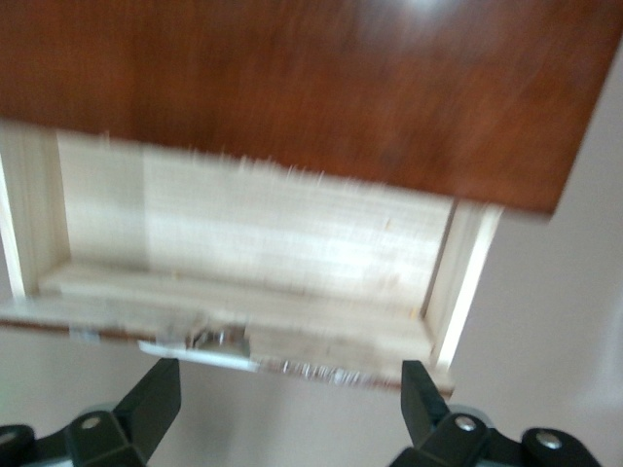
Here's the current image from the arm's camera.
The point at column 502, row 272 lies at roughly 0.42 meters from the camera.
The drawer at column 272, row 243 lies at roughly 0.30 meters from the camera.
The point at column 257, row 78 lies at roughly 0.17 meters from the camera.
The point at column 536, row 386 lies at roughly 0.46 meters from the camera.
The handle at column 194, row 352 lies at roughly 0.26 meters from the camera.
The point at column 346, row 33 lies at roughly 0.17 meters from the camera.
